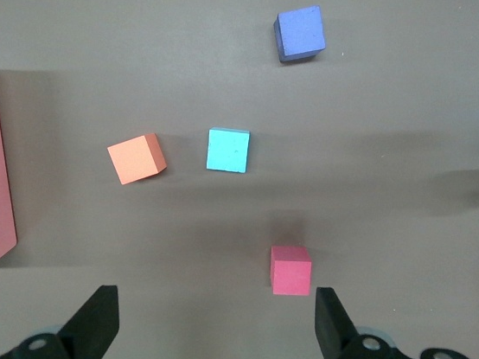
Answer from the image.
If the blue block located at 228,144 were slid straight toward the resting block located at 137,157, would it move right or left across the image?
(A) right (B) left
B

If you subtract the horizontal image position of the resting block located at 137,157 from that of the blue block located at 228,144, measured from the left edge, is the result positive?
(A) no (B) yes
B

